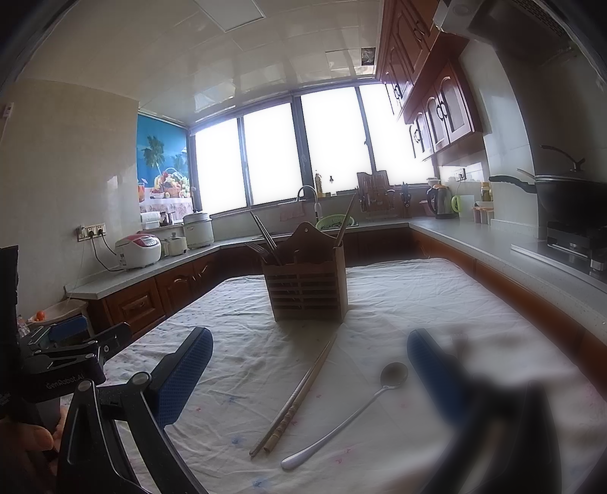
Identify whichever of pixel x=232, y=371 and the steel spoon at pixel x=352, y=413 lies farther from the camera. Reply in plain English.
Of pixel x=232, y=371 and the steel spoon at pixel x=352, y=413, the more remote from the camera is pixel x=232, y=371.

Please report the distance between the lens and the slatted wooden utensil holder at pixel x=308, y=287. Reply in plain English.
Looking through the camera, the slatted wooden utensil holder at pixel x=308, y=287 is about 424 mm away.

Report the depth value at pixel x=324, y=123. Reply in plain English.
The distance between the lens and pixel x=324, y=123 is 2102 mm.

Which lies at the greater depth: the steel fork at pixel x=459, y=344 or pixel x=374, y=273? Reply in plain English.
Ranking the steel fork at pixel x=459, y=344 and pixel x=374, y=273 by depth, the farther comes out as pixel x=374, y=273.

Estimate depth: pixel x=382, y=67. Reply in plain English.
The camera depth at pixel x=382, y=67 is 1479 mm.

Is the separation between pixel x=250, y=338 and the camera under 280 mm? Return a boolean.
False

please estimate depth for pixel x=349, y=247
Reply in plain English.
Pixel x=349, y=247 is at a depth of 1569 mm.

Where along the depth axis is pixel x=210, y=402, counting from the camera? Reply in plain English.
Relative to the camera, pixel x=210, y=402 sits at a depth of 237 mm.

